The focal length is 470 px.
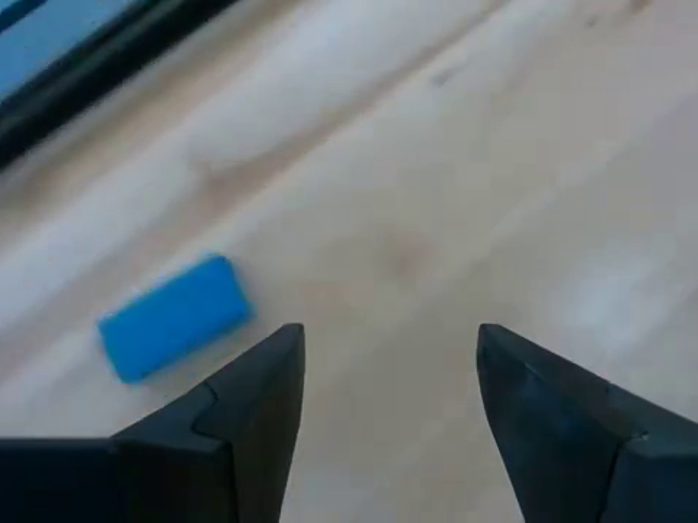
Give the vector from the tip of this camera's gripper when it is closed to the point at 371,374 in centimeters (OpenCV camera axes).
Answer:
(-0.2, 2.7, 8.5)

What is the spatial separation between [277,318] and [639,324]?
0.489 feet

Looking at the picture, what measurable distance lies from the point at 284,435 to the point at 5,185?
236mm

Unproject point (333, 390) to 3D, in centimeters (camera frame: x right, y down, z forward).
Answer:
(-0.6, 5.3, 19.5)

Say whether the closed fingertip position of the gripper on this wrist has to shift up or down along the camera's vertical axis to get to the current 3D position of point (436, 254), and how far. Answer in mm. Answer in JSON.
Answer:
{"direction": "up", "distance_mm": 23}

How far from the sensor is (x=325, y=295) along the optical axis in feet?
0.674

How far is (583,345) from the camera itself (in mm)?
187

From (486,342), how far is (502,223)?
4.57 inches

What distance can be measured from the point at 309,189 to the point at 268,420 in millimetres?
156

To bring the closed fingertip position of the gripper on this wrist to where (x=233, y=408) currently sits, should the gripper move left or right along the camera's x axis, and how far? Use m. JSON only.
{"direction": "left", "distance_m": 0.027}

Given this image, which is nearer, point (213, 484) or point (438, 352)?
point (213, 484)

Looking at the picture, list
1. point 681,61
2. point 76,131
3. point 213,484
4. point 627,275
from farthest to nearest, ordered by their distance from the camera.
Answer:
point 76,131 → point 681,61 → point 627,275 → point 213,484

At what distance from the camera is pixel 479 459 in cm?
18.2

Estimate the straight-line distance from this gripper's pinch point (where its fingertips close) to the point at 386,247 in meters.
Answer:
0.102

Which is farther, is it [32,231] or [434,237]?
[32,231]

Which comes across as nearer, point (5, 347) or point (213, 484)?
point (213, 484)

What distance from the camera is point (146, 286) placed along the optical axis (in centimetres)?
21.7

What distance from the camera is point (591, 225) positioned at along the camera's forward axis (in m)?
0.199

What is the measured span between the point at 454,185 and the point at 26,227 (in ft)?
0.682

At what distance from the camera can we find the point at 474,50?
0.226 metres

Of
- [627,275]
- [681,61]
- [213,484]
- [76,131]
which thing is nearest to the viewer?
[213,484]

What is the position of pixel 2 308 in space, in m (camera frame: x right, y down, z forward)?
(-0.165, 0.022, 0.223)

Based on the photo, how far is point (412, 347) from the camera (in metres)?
0.195

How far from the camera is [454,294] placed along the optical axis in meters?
0.199

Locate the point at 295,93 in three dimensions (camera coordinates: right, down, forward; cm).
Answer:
(-2.6, -8.3, 23.2)

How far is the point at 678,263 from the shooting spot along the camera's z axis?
0.191 metres

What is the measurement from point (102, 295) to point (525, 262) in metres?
0.191
